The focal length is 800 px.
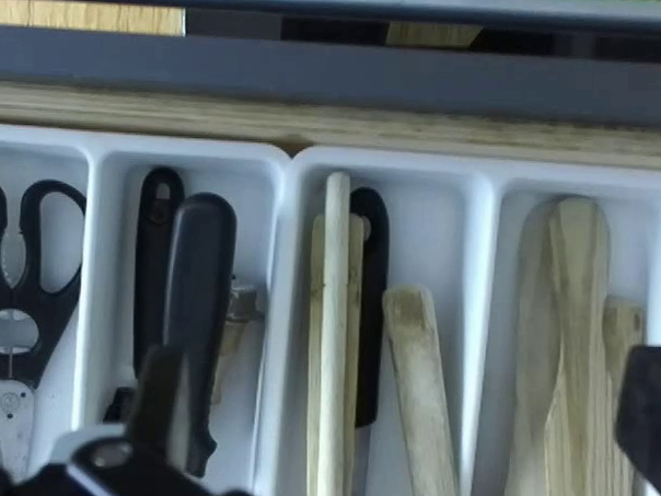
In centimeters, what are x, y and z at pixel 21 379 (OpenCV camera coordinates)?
(-15.7, 6.7, 39.1)

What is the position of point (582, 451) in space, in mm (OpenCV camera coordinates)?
(115, 94, 379)

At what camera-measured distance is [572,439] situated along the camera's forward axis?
380 millimetres

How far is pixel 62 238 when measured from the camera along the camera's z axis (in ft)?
1.302

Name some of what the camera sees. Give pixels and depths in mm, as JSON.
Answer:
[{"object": "drawer", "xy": [243, 80], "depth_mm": 334}]

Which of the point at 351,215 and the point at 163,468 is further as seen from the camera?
the point at 351,215

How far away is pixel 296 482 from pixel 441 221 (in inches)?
5.68

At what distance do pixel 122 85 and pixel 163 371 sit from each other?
0.757 feet

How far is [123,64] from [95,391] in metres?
0.159

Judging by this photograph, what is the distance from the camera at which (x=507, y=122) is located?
0.353 metres

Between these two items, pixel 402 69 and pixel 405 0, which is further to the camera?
pixel 405 0

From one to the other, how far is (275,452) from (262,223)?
11.0 cm

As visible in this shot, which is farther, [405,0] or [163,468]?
[405,0]

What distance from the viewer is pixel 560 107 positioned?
0.334 meters

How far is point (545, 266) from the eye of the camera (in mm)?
390

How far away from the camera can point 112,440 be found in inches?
4.54

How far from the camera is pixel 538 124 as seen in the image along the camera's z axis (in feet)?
1.165

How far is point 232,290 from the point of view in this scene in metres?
0.381
